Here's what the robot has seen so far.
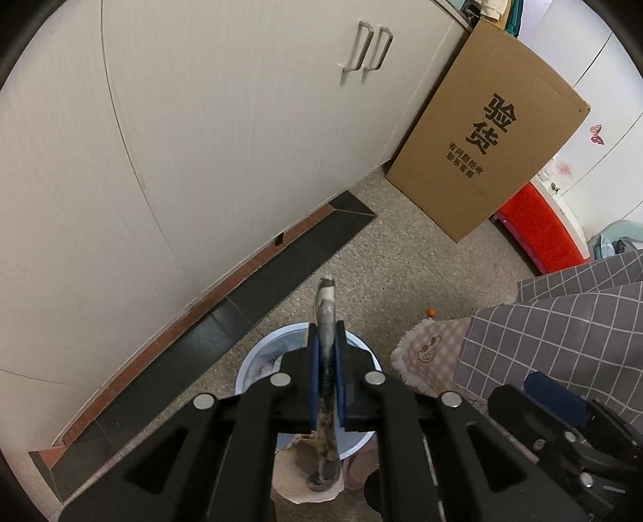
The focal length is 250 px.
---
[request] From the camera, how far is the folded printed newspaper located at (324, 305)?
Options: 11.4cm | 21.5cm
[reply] 11.4cm
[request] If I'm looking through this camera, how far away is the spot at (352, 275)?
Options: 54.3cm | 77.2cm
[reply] 77.2cm
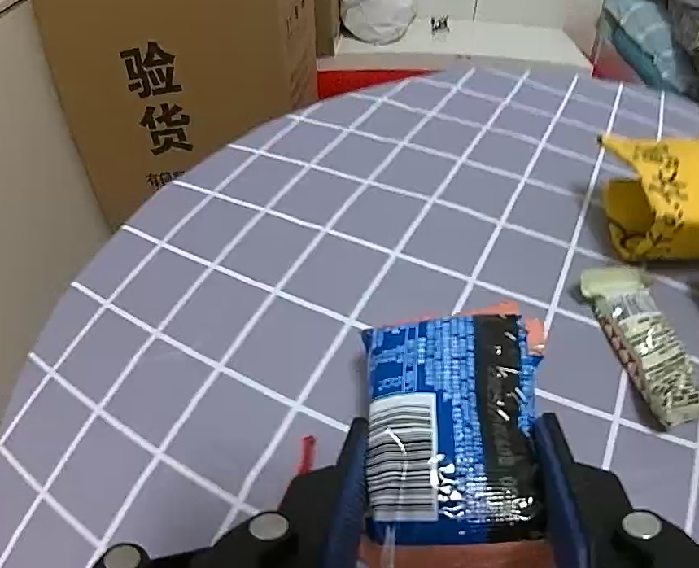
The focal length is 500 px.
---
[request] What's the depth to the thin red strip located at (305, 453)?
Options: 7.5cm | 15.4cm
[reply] 15.4cm
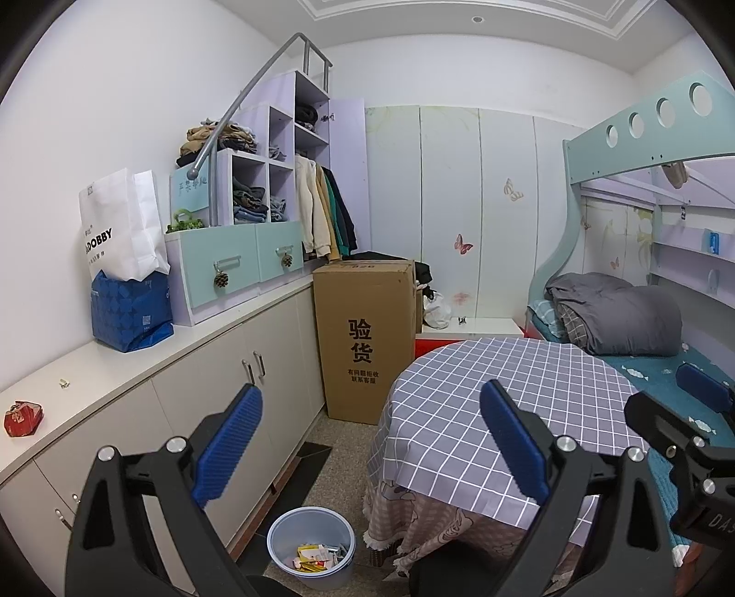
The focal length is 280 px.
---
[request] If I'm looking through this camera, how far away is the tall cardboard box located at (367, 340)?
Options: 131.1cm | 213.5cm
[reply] 131.1cm
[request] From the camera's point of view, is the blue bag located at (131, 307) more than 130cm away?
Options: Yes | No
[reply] No
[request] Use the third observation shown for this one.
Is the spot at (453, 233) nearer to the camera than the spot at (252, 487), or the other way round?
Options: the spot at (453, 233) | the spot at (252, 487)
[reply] the spot at (252, 487)
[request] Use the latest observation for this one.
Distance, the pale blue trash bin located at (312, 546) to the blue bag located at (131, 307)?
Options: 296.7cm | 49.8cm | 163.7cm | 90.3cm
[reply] 90.3cm
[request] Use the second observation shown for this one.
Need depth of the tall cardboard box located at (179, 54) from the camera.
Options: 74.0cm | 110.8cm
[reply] 74.0cm
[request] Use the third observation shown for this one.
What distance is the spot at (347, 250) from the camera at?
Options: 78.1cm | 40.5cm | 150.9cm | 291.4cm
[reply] 150.9cm
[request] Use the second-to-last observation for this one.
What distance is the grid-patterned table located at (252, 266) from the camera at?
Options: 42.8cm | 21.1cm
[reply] 21.1cm
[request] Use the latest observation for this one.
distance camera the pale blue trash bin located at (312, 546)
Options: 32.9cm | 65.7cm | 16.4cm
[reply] 65.7cm
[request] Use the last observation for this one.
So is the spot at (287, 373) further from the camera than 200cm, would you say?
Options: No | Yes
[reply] No
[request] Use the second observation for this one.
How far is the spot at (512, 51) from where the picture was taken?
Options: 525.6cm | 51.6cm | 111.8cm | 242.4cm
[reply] 111.8cm
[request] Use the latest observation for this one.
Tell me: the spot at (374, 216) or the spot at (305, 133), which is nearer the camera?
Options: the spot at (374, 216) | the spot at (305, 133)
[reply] the spot at (305, 133)
